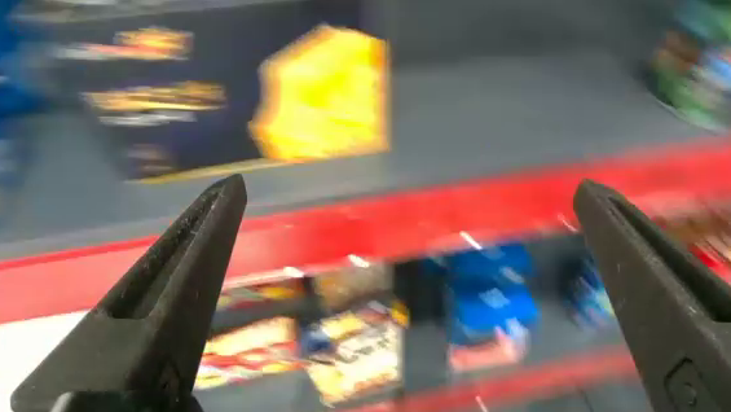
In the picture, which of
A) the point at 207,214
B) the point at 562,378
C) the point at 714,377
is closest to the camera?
the point at 714,377

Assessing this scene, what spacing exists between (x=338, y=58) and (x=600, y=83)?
21.5 centimetres

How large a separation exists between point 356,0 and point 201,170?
122mm

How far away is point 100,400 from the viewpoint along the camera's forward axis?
62mm

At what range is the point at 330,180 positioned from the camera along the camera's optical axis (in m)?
0.230

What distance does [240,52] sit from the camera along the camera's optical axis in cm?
18.9

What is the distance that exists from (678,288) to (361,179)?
0.167m

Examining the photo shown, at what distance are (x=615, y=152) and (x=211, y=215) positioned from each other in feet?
0.817

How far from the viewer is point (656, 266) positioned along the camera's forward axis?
0.086 meters

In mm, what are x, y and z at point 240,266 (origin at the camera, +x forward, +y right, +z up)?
(222, -66, -32)

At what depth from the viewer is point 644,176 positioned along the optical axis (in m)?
0.244

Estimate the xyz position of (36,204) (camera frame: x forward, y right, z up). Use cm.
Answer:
(23.3, -18.1, 0.1)

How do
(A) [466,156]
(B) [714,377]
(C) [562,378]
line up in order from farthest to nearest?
(C) [562,378] > (A) [466,156] > (B) [714,377]

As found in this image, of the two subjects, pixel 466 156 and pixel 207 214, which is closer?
pixel 207 214

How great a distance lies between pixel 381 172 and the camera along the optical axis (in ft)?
0.781

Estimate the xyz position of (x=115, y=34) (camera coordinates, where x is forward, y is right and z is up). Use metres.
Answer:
(0.180, -0.105, 0.072)

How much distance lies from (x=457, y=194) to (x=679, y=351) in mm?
152

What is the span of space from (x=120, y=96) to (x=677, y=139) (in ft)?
1.057

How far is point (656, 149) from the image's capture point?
0.259 meters

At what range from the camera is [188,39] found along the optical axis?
0.603ft

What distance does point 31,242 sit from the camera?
217 mm

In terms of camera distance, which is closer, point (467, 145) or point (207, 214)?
point (207, 214)

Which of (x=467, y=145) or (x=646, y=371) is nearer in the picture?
(x=646, y=371)
